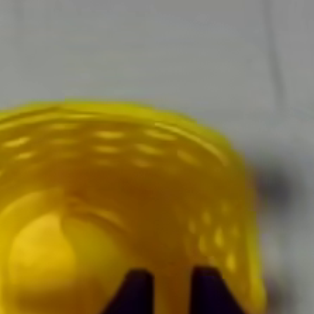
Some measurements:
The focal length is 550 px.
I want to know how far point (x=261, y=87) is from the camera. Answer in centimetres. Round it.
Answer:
Depth: 38 cm.
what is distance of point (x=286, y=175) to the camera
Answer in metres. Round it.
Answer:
Around 0.37 m.
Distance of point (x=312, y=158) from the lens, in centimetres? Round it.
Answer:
Roughly 37 cm from the viewpoint.
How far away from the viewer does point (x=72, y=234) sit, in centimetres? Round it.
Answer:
Point (x=72, y=234) sits about 34 cm away.
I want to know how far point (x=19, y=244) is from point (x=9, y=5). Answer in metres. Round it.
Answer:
Just about 0.18 m.
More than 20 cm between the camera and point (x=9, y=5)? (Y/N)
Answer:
Y
